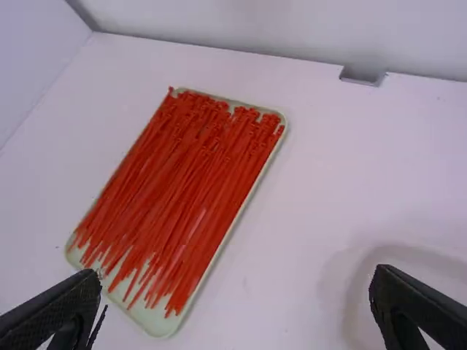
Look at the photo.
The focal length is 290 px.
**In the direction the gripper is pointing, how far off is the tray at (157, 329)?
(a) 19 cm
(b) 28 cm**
(a) 19 cm

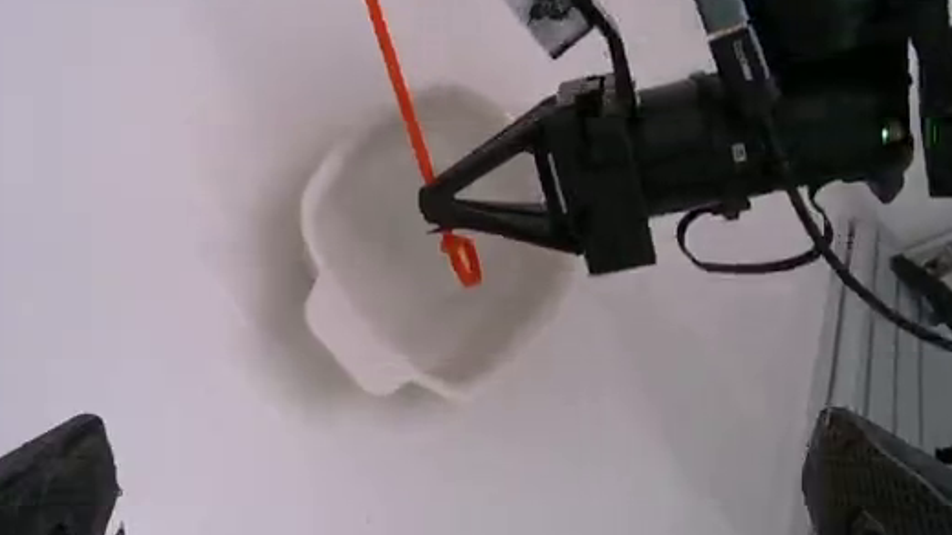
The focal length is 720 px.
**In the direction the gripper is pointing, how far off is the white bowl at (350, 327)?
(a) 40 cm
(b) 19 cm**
(b) 19 cm

